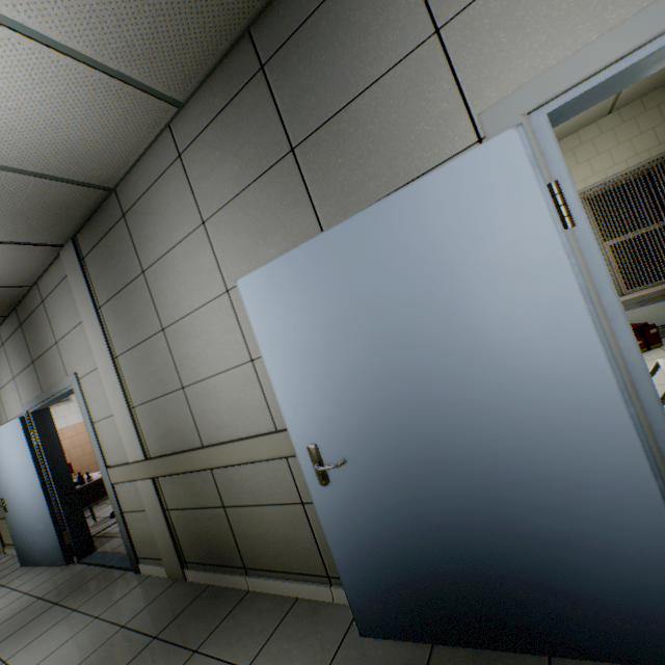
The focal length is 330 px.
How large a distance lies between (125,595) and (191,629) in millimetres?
1269

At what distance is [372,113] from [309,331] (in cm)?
107

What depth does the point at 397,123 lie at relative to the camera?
1.50 meters

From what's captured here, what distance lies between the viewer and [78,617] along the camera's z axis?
3012 millimetres

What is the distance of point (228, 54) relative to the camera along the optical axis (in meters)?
1.91

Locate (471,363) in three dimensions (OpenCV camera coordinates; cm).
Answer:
(57, 13, 136)

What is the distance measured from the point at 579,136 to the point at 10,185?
22.2 feet

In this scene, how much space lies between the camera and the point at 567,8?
1152 mm

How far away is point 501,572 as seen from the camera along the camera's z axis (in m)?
1.41

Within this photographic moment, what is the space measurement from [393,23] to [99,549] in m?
6.35

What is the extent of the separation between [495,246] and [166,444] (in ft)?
9.47

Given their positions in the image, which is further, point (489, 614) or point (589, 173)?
point (589, 173)

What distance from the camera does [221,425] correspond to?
2439 mm

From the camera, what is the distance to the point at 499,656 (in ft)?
4.79

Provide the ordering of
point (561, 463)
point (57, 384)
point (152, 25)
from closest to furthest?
point (561, 463)
point (152, 25)
point (57, 384)

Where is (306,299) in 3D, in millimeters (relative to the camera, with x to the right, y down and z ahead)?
(-132, -163, 1659)

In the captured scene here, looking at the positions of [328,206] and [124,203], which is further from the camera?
[124,203]

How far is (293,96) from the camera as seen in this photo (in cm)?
174

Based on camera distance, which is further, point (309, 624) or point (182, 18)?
point (309, 624)

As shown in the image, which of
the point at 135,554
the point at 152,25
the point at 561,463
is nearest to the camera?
the point at 561,463

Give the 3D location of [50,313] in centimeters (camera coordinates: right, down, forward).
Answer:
(-309, -21, 364)

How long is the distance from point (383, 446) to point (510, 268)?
37.2 inches

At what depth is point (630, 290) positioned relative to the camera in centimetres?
486
